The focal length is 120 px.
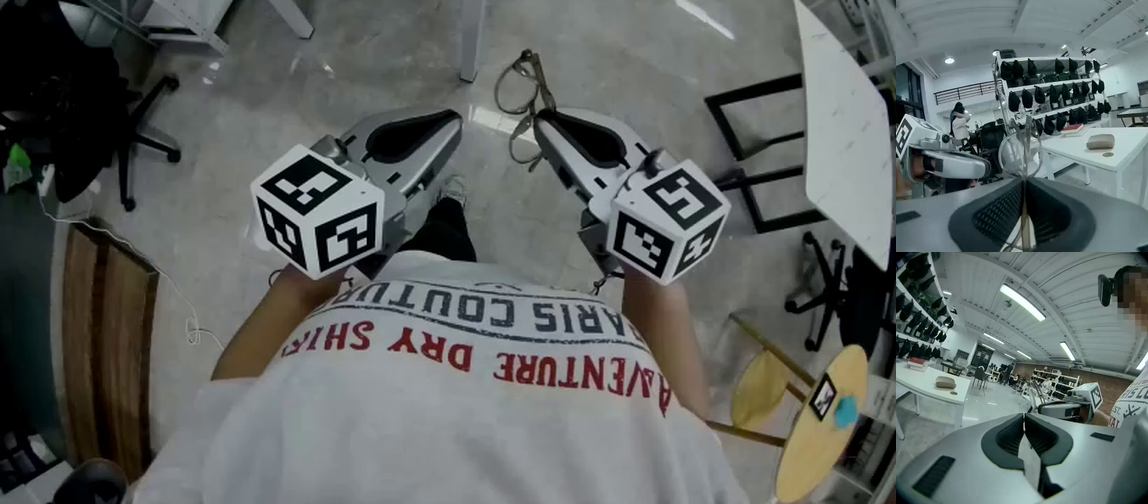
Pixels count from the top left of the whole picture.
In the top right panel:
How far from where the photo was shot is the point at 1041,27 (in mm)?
2099

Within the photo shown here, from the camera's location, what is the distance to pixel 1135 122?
6.135ft

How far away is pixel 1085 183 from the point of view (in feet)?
4.385

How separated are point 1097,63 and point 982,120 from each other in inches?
242.29

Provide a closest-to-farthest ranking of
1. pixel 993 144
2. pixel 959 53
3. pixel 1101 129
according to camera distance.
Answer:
1. pixel 1101 129
2. pixel 993 144
3. pixel 959 53

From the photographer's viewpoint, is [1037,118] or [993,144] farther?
[993,144]

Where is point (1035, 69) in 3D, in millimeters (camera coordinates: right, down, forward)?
(178, -772, 1502)

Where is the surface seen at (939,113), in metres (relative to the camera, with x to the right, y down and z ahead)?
(-4.893, -0.673, 6.195)

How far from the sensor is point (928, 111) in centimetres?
513.0

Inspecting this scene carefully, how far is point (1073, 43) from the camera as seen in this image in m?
2.382

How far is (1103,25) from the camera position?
1.831 meters

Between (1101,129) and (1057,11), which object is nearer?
(1101,129)

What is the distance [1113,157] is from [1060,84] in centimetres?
143.2

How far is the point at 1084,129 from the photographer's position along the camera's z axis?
3.537 feet

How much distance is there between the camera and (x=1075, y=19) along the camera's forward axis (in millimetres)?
1894

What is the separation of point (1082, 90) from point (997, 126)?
155.5 centimetres

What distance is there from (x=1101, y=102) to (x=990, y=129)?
208.6cm
